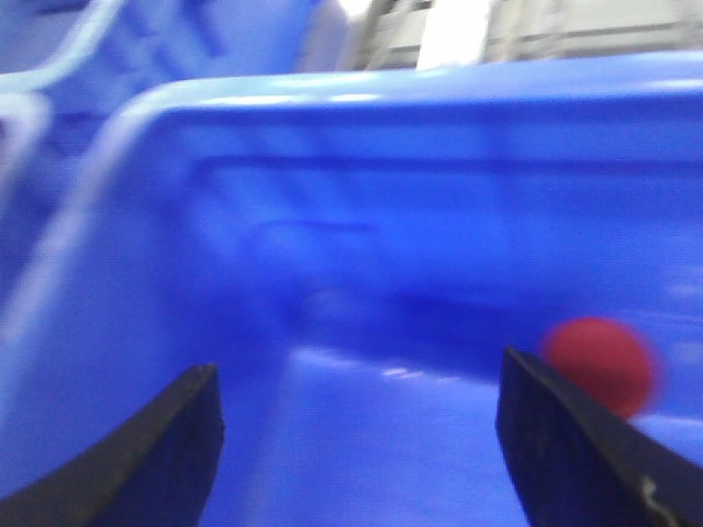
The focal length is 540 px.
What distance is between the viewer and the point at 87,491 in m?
0.070

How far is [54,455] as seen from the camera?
17.5cm

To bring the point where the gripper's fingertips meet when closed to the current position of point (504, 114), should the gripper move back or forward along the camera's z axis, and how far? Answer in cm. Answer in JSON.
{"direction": "forward", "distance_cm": 4.2}

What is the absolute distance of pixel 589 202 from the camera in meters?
0.187

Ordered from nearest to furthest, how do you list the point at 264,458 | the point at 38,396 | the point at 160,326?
the point at 38,396 → the point at 160,326 → the point at 264,458

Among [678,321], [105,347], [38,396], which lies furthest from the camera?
[678,321]

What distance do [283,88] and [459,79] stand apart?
6.0 centimetres

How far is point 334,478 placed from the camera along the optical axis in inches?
10.59

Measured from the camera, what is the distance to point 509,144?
170 mm

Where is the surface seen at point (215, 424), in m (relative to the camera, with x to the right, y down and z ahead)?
(-0.029, 0.036, 0.112)

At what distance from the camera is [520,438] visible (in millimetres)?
105

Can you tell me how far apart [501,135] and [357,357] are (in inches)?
6.56

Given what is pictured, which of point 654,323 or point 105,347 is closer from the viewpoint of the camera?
point 105,347

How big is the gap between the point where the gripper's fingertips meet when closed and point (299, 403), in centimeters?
18.8

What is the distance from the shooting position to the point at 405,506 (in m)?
0.251

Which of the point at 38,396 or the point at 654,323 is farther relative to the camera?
the point at 654,323

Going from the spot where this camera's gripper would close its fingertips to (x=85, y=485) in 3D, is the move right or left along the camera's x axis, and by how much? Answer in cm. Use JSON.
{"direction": "left", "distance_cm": 3.6}

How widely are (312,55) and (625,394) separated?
32.9 cm

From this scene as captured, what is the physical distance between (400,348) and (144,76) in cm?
19.5

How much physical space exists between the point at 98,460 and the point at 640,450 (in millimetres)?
78

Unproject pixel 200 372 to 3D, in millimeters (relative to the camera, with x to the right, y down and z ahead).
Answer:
(-31, 24, 107)

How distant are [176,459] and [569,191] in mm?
150

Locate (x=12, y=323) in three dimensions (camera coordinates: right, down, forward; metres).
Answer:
(-0.111, 0.023, 0.175)

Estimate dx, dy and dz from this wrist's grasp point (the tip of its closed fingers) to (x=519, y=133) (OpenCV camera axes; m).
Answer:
(0.049, -0.068, 0.047)

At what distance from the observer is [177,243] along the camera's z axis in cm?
22.4

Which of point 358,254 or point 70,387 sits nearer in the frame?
point 70,387

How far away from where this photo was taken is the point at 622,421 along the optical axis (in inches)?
3.38
